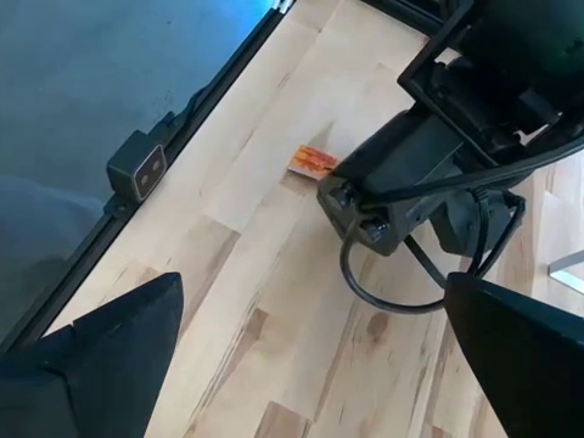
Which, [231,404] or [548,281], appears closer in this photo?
[231,404]

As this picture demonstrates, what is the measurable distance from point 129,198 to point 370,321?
0.820 feet

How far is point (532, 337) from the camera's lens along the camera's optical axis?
0.076 meters

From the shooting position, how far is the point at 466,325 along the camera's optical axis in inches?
3.83

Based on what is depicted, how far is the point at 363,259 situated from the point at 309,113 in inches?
7.30

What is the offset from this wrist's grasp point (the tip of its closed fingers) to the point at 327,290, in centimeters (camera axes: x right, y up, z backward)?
(2.6, -5.0, -26.8)

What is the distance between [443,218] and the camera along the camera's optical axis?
0.849 feet

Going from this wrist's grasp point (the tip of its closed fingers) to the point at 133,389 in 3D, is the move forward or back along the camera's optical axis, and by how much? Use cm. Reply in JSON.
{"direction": "back", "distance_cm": 3.2}

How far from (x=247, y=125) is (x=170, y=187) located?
11.4 centimetres

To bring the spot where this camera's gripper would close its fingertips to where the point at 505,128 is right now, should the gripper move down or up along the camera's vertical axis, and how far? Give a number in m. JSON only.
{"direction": "up", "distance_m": 0.064}

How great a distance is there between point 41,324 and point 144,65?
1356 millimetres

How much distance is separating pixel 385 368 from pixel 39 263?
39.29 inches

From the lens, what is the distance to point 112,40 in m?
1.462

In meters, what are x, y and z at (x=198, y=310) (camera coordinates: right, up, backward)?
(-0.081, -0.080, -0.340)

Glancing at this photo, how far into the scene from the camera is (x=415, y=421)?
0.345 meters

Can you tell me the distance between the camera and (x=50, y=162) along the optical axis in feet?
3.917

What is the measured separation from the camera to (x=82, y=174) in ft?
3.927

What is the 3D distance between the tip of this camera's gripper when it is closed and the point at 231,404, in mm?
251

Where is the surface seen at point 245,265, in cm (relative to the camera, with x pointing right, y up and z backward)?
(-4.4, -4.4, -36.8)

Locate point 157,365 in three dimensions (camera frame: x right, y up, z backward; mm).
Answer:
(-31, -33, -89)

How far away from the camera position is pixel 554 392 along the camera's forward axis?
0.235ft

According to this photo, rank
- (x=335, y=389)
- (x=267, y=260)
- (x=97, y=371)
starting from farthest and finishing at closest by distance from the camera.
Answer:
(x=267, y=260), (x=335, y=389), (x=97, y=371)

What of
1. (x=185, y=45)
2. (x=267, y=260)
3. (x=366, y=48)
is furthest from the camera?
(x=185, y=45)

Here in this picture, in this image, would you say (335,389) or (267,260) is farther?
(267,260)

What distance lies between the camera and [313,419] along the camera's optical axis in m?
0.326

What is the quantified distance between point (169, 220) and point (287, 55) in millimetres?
270

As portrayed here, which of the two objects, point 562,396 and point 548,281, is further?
point 548,281
